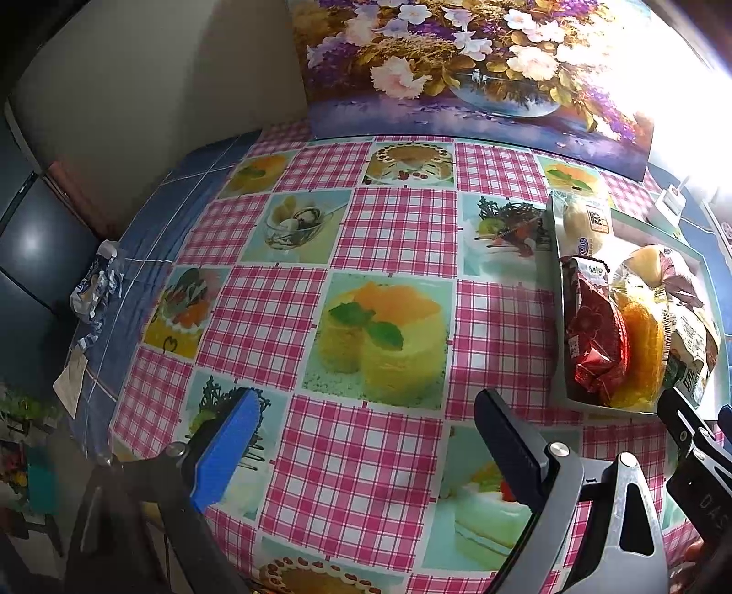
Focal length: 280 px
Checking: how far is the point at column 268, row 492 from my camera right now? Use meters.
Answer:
About 0.184 meters
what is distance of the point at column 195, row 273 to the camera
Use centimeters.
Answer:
About 31.8 centimeters
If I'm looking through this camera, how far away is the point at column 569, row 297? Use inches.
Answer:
About 7.2 inches
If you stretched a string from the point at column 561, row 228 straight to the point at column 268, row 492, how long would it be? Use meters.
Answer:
About 0.353 meters
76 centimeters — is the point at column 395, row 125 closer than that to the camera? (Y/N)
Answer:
Y
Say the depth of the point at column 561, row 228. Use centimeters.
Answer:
About 21.4 centimeters
